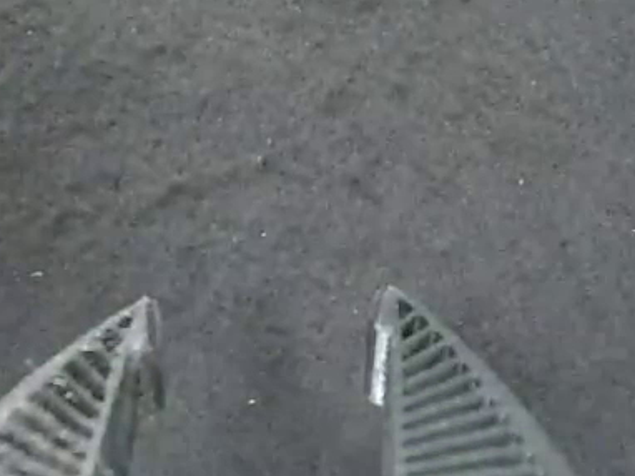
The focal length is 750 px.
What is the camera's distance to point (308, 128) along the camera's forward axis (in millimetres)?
168

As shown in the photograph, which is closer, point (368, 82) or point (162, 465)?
point (162, 465)

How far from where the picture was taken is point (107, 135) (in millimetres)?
159

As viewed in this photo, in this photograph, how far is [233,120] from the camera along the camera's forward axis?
16.5 centimetres

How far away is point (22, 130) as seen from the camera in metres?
0.156

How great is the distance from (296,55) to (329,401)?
0.251ft

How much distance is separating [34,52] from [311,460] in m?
0.105

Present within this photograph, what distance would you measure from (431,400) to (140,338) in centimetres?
4.5

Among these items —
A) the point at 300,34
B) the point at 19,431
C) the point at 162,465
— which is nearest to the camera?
the point at 19,431

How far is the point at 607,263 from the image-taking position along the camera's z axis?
17.4cm

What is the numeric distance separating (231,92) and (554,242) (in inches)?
3.07

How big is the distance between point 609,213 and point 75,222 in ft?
0.383

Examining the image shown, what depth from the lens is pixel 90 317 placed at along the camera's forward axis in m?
0.151

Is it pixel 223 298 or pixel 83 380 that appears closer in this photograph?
pixel 83 380

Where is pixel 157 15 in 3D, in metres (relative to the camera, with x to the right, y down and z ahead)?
(-0.036, -0.050, 0.167)

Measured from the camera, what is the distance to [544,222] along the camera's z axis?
6.82 inches

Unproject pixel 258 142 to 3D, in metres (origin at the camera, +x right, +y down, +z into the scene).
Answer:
(-0.013, -0.021, 0.165)

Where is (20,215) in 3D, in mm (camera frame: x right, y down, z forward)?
(-62, -5, 152)

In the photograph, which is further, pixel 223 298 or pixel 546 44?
pixel 546 44

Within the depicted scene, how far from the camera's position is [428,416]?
10.6cm

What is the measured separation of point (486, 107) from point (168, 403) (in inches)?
3.79

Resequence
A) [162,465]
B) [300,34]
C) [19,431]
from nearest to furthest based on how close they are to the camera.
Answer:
[19,431] < [162,465] < [300,34]

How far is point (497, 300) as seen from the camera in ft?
0.549
